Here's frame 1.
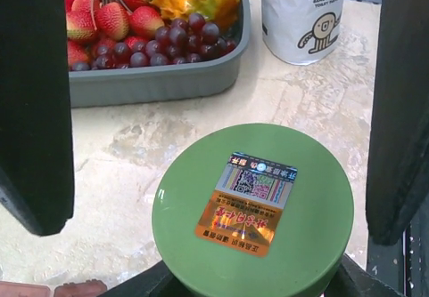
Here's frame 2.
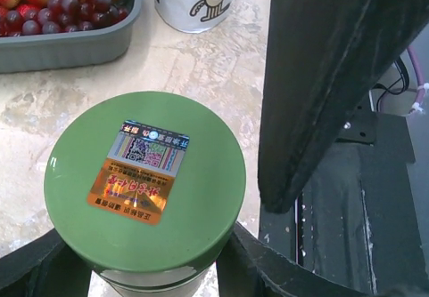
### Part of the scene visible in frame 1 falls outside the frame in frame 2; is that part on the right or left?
left

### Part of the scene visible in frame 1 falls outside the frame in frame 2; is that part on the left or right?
left

